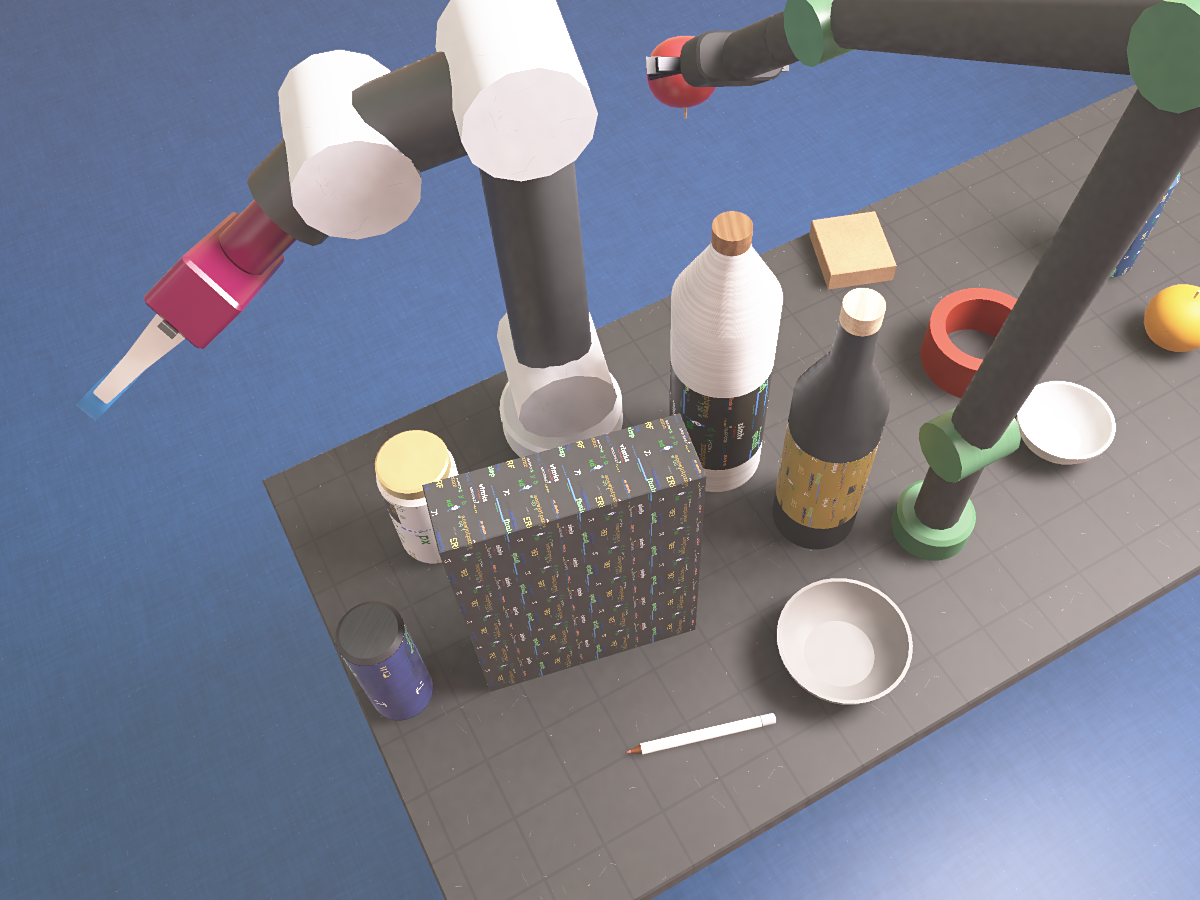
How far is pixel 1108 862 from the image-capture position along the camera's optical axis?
5.303 feet

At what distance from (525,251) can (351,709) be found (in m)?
1.178

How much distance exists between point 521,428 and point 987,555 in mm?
445

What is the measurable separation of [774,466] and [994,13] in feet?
1.635

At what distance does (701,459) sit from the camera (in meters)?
0.993

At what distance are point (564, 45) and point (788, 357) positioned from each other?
0.492m

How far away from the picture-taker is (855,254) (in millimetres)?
1157

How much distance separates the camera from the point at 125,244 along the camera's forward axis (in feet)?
7.826

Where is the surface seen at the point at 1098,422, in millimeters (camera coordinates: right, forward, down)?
(473, 1036, -26)

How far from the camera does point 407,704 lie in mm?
902

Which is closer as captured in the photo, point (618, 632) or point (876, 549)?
point (618, 632)

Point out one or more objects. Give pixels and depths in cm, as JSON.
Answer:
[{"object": "can", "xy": [384, 659], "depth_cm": 82.2}]

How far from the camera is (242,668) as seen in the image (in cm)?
184.3

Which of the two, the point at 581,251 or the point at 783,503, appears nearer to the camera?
the point at 581,251

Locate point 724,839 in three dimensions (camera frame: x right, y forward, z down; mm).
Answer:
(99, 867, 309)

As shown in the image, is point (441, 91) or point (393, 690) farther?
point (393, 690)

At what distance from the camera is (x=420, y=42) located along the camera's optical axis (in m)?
2.711

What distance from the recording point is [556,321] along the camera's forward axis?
0.903 meters
